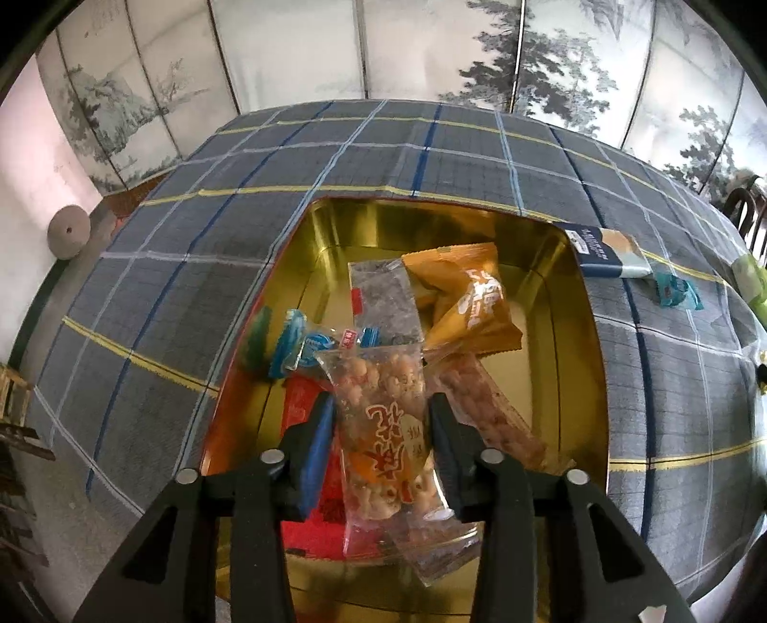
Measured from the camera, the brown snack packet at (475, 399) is 14.0 centimetres away.
